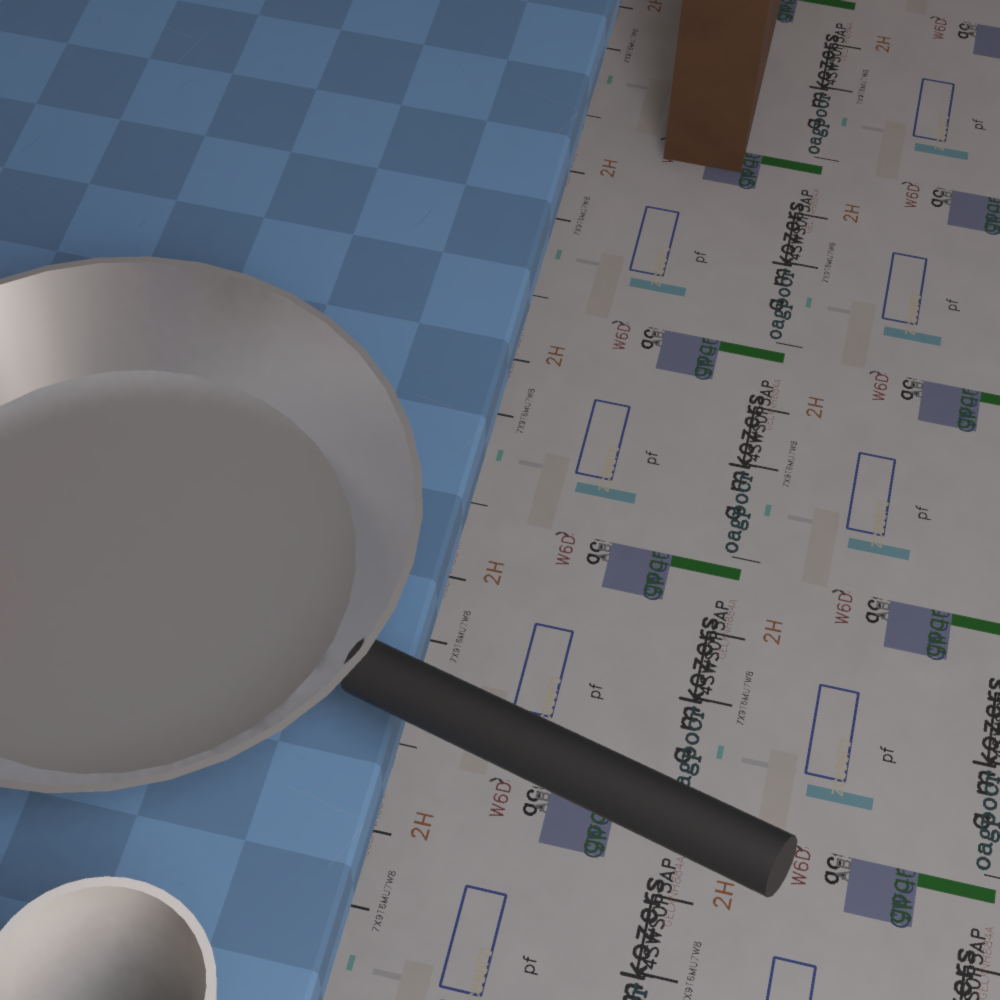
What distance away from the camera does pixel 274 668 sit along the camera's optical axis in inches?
29.44

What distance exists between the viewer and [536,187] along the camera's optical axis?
891mm

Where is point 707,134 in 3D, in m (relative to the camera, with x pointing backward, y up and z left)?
(-2.004, 0.371, -0.211)

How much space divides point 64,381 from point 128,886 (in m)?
0.287

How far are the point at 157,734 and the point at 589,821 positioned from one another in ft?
3.098

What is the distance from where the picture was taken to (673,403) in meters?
1.877

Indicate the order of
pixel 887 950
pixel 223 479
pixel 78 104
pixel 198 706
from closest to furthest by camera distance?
pixel 198 706 < pixel 223 479 < pixel 78 104 < pixel 887 950

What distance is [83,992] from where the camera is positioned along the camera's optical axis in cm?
64.1

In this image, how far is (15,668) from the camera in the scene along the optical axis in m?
0.746

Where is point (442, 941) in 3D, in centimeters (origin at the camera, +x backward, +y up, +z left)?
(-157.7, -35.3, 4.6)

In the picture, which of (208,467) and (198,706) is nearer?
(198,706)

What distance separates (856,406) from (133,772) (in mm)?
1270

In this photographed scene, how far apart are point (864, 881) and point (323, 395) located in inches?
37.81

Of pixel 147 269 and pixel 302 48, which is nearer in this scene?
pixel 147 269

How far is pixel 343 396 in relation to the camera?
790 mm

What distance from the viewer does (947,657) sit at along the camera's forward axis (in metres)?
1.728

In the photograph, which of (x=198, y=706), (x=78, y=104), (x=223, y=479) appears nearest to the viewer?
(x=198, y=706)

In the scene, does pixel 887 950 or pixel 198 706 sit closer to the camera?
pixel 198 706

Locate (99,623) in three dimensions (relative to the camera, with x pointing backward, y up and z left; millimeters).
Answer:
(-758, -47, 154)

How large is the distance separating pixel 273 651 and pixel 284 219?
0.729 feet

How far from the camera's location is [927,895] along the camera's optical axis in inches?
63.18

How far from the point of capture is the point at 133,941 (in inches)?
24.60

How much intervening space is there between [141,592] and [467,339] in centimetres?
18.0
